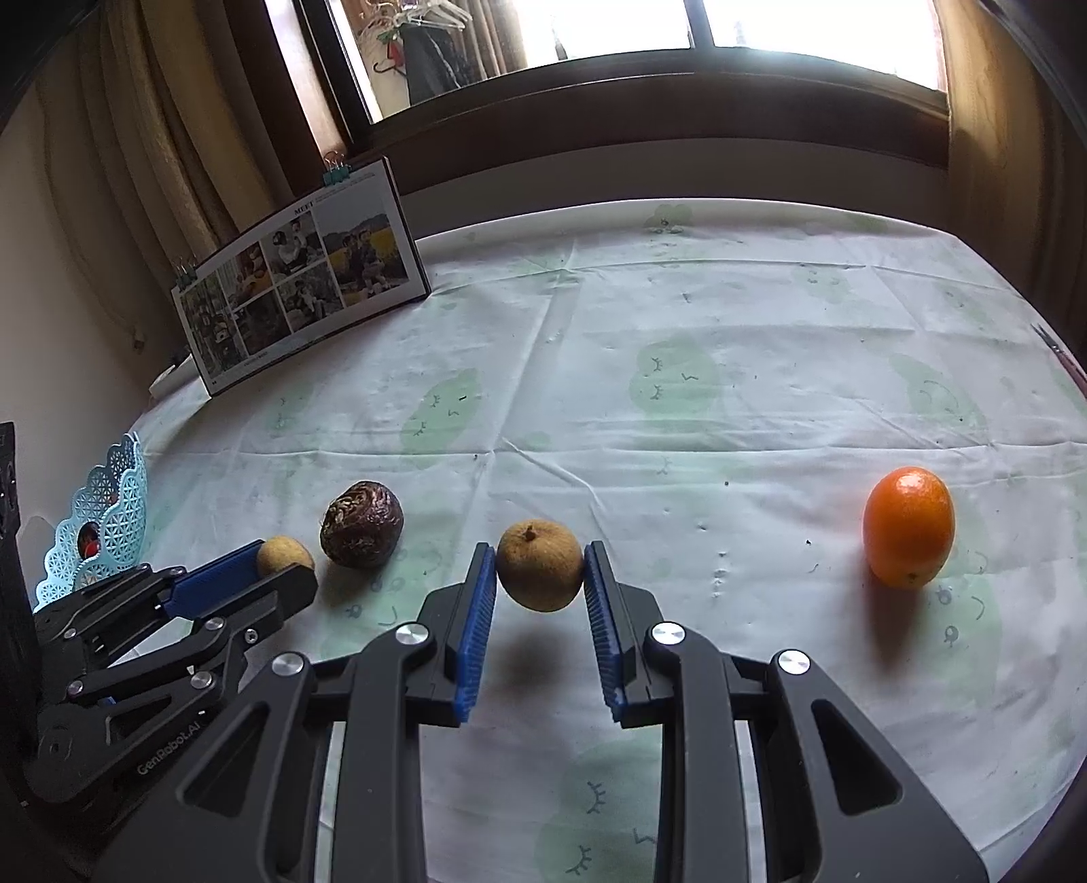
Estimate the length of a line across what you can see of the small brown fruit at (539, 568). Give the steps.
Actual span ≈ 2.7 cm
Endpoints: (539, 519), (539, 611)
Apparent span = 611 − 519 = 92 px
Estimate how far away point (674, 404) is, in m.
0.184
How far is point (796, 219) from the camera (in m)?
0.293
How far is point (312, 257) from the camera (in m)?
0.324
